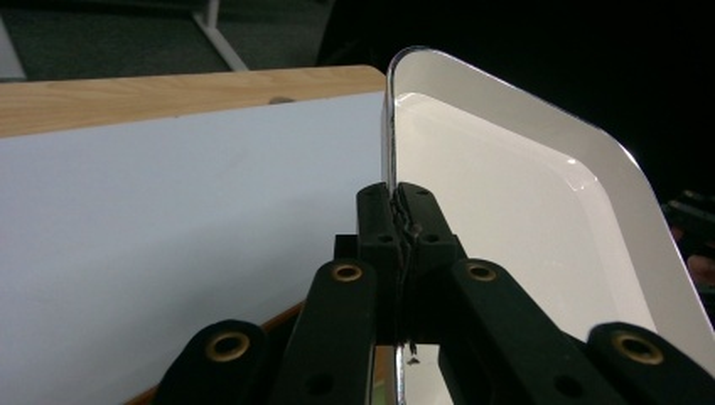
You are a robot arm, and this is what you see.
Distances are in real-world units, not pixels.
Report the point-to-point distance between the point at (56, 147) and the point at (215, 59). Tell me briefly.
1379 mm

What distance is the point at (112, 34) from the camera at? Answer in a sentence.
It's 1352 mm away.

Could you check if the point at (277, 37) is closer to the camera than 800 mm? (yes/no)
No.

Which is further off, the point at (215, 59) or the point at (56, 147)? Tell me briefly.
Farther: the point at (215, 59)

